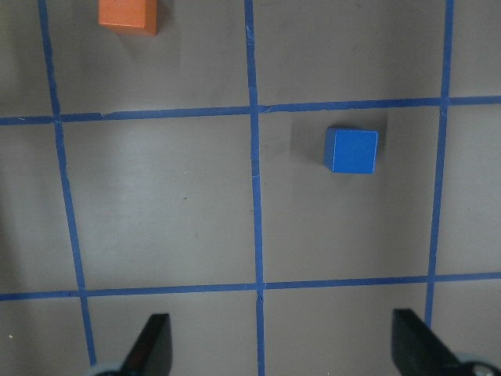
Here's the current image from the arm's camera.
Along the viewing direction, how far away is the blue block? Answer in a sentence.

The distance between the camera and the blue block comes out to 41.4 cm.

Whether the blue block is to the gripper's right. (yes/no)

yes

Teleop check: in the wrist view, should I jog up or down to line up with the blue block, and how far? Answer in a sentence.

Seen from the wrist camera, the blue block sits off the gripper axis vertically, at 8.0 cm up.

